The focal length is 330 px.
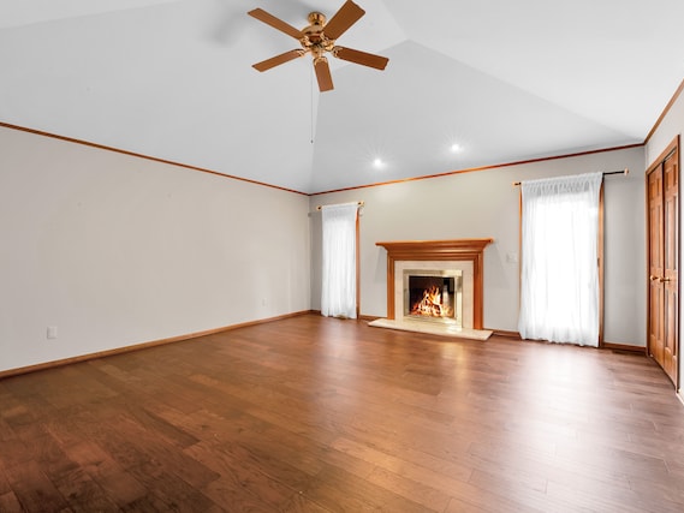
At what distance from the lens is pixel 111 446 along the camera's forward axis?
217 cm

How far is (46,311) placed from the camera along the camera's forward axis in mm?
3749

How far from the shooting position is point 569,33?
234 cm

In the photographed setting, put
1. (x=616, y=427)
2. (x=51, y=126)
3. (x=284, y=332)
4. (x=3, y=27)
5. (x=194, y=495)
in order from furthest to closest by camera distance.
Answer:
(x=284, y=332) > (x=51, y=126) > (x=3, y=27) > (x=616, y=427) > (x=194, y=495)

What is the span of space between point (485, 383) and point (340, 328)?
9.24 ft

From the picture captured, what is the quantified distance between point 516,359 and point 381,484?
2.67 metres

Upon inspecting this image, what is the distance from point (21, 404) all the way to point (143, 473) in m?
1.85

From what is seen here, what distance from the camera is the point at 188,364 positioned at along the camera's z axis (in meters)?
3.78

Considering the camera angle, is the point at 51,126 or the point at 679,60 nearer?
the point at 679,60

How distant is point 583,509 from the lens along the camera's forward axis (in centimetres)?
148

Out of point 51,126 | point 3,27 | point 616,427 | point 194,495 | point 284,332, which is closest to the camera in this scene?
point 194,495

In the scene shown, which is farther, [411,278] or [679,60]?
[411,278]

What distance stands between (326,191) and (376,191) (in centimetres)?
121

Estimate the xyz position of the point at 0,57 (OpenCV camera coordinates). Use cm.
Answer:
(-292, -171, 293)

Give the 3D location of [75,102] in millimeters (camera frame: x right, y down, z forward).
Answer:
(-2763, -1600, 3521)

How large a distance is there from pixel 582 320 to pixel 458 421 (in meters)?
2.94

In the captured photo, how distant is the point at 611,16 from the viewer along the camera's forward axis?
2103 millimetres

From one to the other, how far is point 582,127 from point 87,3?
16.3 ft

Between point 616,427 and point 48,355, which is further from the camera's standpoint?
point 48,355

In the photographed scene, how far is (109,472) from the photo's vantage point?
6.22 ft

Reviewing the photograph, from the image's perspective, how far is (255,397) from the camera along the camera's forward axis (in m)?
2.86

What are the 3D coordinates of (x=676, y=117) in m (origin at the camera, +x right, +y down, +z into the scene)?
(2.96, -1.23, 2.76)

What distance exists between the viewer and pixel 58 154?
3.86 meters
